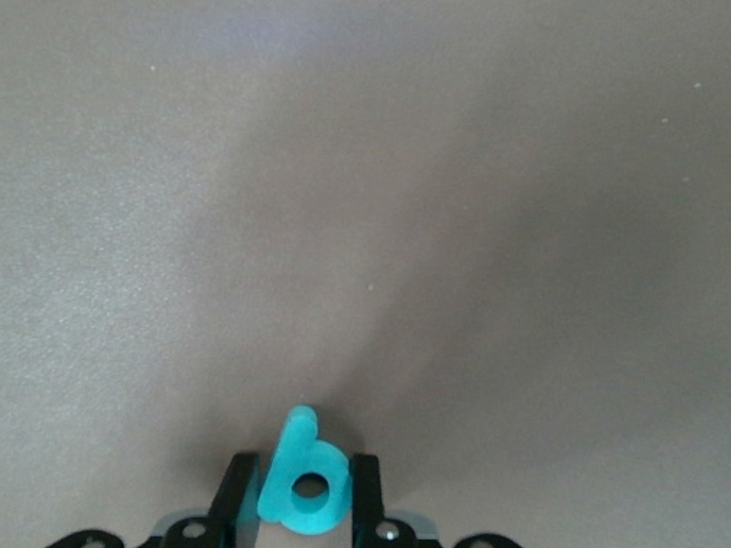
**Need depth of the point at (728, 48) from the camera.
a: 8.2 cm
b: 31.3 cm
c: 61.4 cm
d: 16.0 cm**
d

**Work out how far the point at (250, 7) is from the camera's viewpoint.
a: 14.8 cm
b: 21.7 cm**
a

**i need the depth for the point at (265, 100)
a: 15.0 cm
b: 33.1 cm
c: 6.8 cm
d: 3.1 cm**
a

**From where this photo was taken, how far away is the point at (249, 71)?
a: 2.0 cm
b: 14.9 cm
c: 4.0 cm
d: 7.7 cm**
b

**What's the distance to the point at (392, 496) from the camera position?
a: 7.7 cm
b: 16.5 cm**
b

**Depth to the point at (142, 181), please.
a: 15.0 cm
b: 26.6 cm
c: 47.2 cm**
a

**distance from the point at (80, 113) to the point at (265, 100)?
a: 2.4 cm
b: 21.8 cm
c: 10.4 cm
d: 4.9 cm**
d

